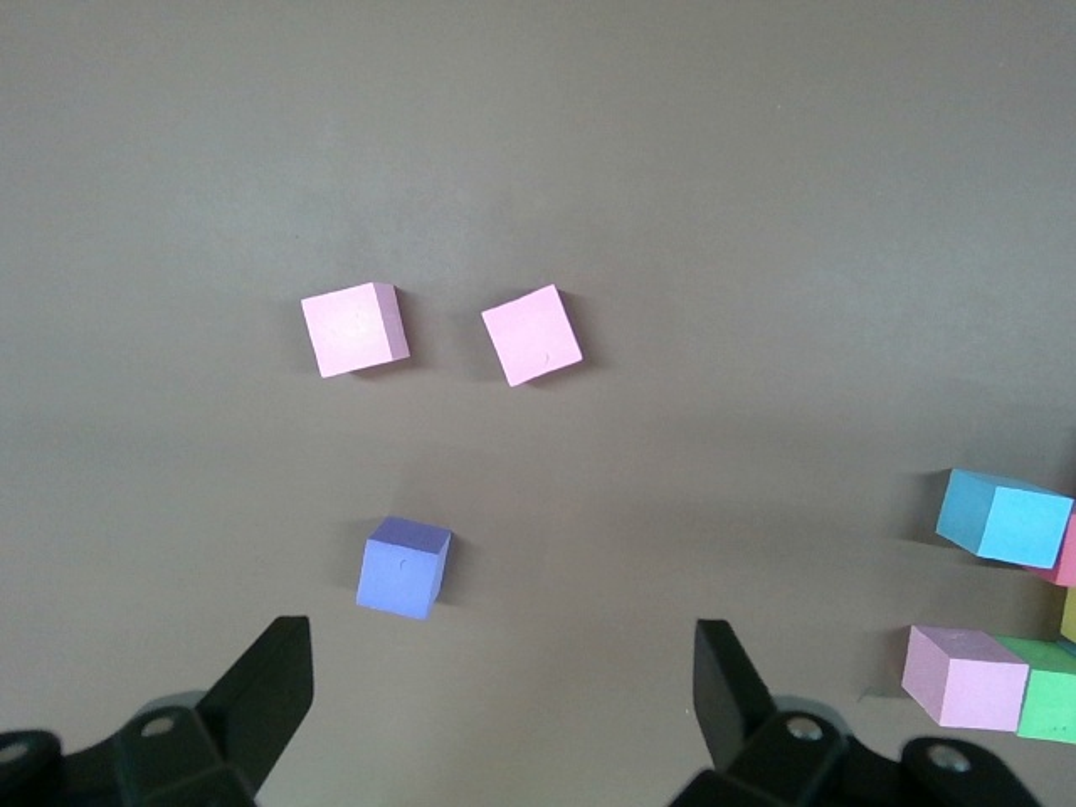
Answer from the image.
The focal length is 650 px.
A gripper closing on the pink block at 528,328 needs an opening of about 0.058 metres.
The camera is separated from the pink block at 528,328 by 0.503 metres.
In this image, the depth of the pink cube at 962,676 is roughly 0.523 metres.
